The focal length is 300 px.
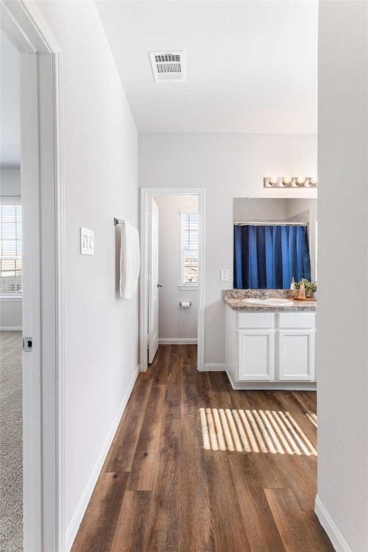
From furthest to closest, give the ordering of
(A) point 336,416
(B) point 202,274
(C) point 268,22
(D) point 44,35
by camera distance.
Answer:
(B) point 202,274, (C) point 268,22, (A) point 336,416, (D) point 44,35

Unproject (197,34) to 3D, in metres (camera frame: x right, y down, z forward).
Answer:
(0.09, -1.54, 1.90)

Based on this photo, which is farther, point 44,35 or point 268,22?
point 268,22

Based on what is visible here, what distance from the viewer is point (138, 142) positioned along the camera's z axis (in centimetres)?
338

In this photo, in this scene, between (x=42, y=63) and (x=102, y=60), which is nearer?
(x=42, y=63)

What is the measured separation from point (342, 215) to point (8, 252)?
18.0 ft

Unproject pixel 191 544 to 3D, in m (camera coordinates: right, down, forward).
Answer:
(0.03, 1.16, 1.29)

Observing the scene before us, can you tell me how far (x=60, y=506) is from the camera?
118 cm

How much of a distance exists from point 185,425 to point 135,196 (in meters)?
2.26

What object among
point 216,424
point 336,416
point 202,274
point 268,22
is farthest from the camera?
point 202,274

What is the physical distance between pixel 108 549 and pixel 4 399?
180 cm

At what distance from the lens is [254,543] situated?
1298 mm

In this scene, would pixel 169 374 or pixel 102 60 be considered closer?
pixel 102 60

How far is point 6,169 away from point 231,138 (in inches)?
154

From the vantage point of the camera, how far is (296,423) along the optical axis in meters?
2.29

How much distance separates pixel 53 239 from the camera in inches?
45.6

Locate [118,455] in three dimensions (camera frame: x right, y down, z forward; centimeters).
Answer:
(-42, 114, 189)

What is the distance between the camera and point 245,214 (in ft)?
11.3

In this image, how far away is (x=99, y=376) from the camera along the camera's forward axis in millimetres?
1773

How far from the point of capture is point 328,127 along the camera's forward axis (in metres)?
1.33

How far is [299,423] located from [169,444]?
3.36ft

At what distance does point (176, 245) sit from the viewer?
463cm

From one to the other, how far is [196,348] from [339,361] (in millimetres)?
3261
